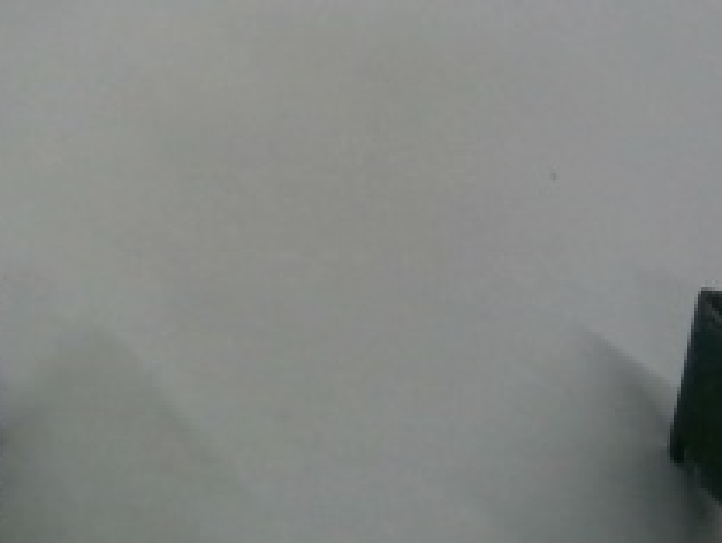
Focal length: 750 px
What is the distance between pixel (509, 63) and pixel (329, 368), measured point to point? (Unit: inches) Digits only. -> 2.6
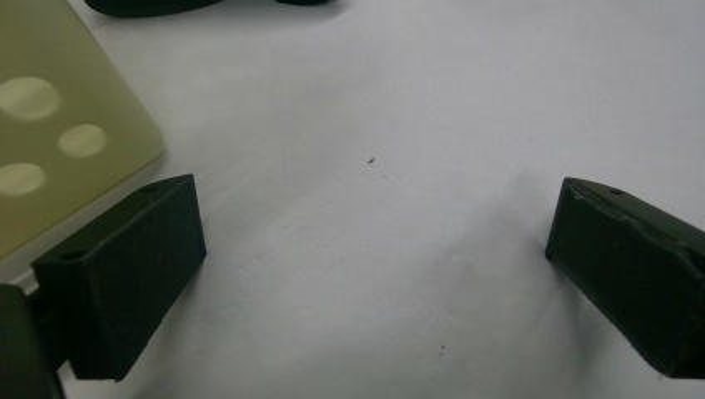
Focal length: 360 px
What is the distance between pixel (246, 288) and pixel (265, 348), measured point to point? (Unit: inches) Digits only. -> 0.6
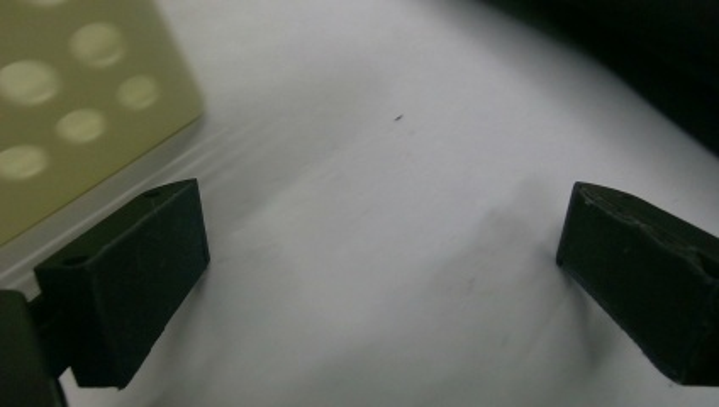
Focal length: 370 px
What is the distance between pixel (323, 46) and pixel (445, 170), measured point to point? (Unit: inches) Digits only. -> 2.4
